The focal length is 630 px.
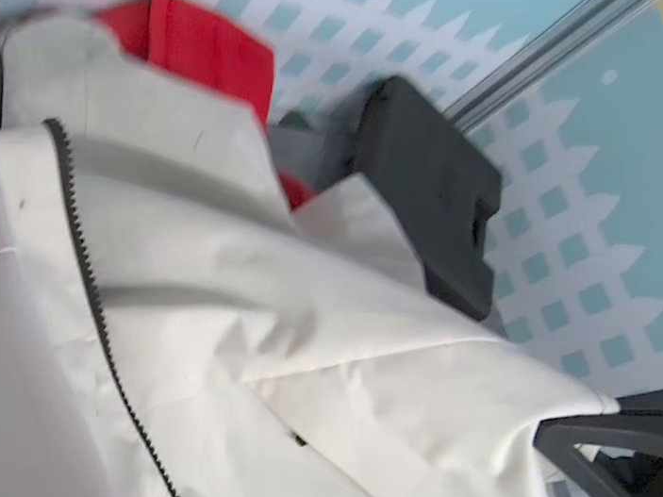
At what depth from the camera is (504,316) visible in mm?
883

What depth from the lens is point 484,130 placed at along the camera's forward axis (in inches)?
35.84

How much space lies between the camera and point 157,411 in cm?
27.9

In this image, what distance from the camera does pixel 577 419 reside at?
290 millimetres

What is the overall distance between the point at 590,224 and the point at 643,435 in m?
0.563

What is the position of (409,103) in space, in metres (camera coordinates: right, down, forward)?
(0.079, -0.149, 0.764)

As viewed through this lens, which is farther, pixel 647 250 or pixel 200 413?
pixel 647 250

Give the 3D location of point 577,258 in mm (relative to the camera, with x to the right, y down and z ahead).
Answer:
(279, 17, 823)

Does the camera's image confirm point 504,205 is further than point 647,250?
Yes

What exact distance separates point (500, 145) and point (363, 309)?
2.123 feet

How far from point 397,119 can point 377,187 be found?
11.4cm

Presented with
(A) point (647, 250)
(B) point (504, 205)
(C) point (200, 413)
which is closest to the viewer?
(C) point (200, 413)

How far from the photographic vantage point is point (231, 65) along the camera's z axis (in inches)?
21.38

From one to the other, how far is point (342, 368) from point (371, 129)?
0.468 meters

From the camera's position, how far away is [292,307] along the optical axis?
293mm

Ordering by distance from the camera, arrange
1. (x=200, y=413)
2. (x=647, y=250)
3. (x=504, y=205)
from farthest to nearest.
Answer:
(x=504, y=205) → (x=647, y=250) → (x=200, y=413)

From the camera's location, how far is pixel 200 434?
0.283 m

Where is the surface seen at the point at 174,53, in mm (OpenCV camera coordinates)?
(-126, -142, 500)

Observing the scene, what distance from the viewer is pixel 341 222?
0.506 metres

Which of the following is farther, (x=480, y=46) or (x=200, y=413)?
(x=480, y=46)

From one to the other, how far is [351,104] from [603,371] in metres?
0.414

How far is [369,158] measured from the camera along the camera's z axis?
0.686 meters

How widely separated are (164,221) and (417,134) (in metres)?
0.482
